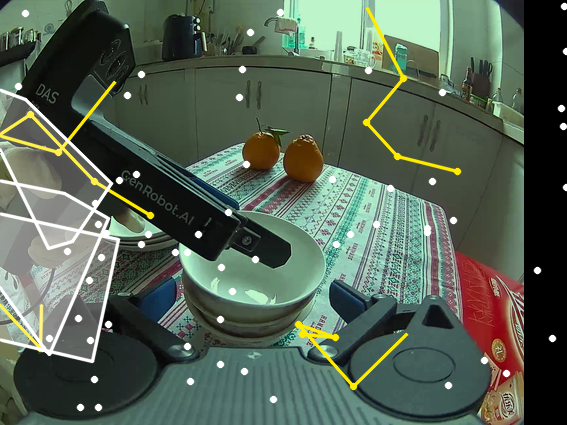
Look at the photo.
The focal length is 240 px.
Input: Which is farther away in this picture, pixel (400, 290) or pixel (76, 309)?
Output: pixel (400, 290)
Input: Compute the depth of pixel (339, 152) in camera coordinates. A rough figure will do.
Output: 1036 millimeters
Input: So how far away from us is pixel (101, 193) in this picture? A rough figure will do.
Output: 108 millimeters
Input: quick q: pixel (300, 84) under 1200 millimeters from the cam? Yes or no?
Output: yes
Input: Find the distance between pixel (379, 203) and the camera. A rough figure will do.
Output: 435 millimeters
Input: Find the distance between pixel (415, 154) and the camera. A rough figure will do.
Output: 855 millimeters
